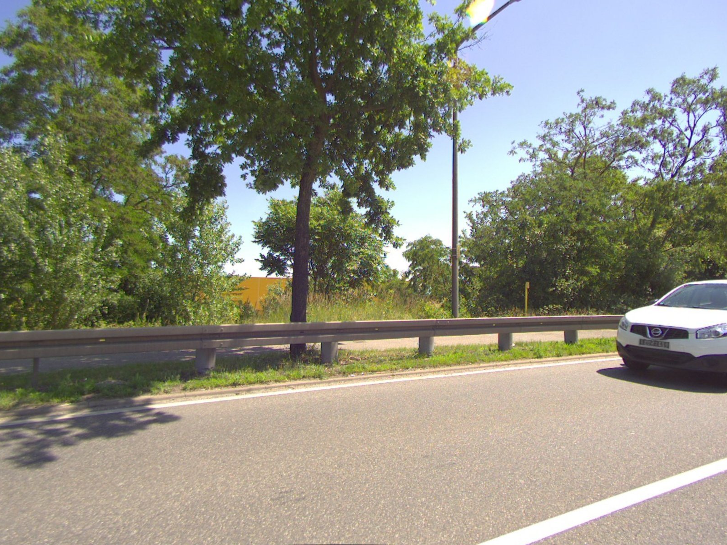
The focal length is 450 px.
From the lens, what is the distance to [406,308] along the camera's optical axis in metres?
14.2

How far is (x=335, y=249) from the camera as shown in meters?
20.8

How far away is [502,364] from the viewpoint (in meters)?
7.83

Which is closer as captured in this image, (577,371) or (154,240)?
(577,371)

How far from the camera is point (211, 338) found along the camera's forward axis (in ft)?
19.6

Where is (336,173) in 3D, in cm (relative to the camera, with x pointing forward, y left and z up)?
(773, 49, 164)

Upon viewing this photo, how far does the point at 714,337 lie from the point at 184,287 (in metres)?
12.3

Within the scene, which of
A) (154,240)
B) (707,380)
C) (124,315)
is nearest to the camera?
(707,380)

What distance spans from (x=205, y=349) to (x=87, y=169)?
1640cm

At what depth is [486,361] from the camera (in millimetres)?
7844

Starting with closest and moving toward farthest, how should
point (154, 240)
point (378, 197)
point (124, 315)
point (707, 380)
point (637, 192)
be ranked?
point (707, 380)
point (378, 197)
point (124, 315)
point (154, 240)
point (637, 192)

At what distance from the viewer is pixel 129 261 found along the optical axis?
1463 cm

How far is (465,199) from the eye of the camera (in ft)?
66.8

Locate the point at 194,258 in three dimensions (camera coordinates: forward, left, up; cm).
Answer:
(1370, 526, 41)

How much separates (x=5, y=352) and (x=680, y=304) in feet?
32.7

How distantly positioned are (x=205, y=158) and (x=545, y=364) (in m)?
6.67

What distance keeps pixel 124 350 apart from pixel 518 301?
13481mm

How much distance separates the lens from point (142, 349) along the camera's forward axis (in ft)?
18.2

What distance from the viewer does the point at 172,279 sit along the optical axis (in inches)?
620

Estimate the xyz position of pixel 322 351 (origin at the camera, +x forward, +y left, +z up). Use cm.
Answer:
(714, 67, -122)

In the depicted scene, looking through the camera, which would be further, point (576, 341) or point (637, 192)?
point (637, 192)

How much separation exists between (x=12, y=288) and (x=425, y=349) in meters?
9.87
